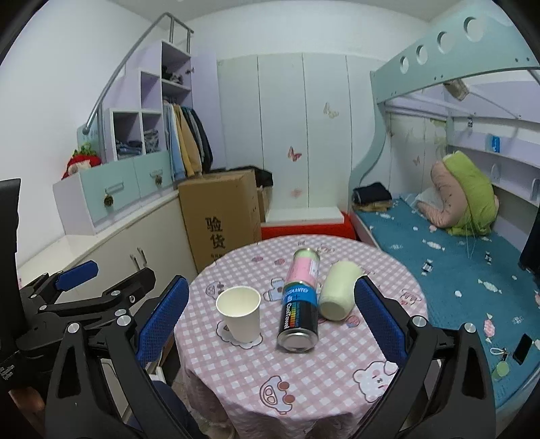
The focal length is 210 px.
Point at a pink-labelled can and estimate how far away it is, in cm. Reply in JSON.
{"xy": [302, 270], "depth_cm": 40.9}
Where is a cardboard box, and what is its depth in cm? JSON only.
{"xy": [263, 192], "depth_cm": 164.3}
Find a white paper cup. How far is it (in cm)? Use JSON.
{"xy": [239, 304], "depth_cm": 34.2}
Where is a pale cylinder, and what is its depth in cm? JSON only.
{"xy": [336, 301], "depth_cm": 32.3}
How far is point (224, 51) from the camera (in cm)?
142.0
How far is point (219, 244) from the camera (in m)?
1.31
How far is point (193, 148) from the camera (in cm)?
137.7
